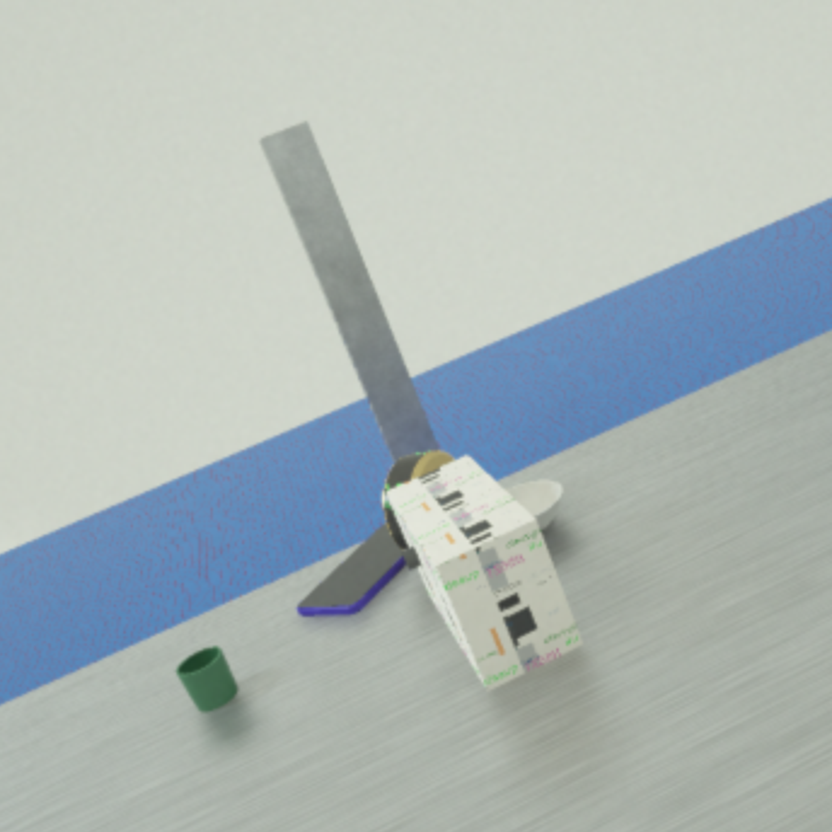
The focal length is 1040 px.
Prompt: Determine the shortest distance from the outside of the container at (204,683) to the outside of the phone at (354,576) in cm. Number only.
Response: 9

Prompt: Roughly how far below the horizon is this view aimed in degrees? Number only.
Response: 15

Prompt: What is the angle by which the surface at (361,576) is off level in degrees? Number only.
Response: 1

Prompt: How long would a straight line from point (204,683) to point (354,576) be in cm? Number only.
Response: 16

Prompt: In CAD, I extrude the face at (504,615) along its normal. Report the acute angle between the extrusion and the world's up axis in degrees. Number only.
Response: 90

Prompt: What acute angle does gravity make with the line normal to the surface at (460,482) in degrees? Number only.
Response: 0

